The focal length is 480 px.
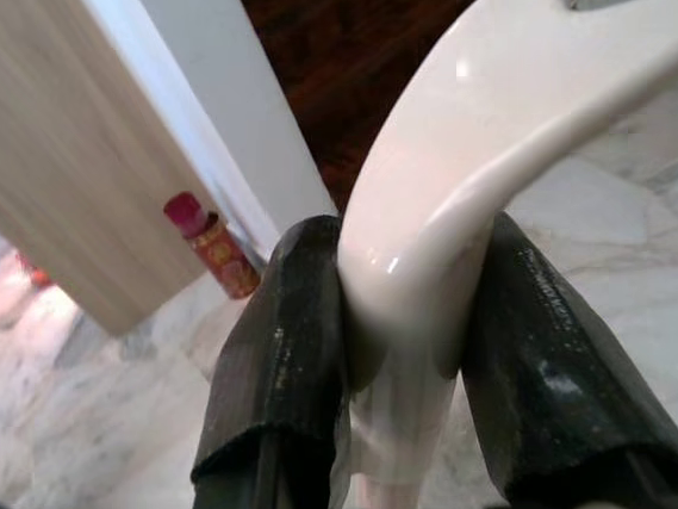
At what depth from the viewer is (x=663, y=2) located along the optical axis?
80mm

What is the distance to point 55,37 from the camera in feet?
3.26

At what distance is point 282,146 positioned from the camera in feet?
3.02

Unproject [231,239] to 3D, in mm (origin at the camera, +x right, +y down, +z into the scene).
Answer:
(-270, -40, 1219)

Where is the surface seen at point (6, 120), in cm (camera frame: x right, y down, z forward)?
(-69.9, -28.1, 101.3)

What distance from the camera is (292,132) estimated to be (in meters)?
0.92

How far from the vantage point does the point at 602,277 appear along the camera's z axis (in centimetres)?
93.8

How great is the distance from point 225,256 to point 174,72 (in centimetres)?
50.2

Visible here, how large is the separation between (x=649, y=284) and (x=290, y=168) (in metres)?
0.71

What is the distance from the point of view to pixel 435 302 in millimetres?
63

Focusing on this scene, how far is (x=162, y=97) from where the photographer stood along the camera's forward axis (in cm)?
99.1

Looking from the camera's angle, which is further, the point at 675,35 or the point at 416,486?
the point at 416,486

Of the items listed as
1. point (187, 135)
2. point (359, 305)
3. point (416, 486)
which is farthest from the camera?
point (187, 135)

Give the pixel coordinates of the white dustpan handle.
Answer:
[473,141]

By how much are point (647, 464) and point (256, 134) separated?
87.2 centimetres

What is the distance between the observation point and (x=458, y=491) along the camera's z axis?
78.2 cm

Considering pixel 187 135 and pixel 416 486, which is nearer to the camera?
pixel 416 486

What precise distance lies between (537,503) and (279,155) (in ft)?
2.88
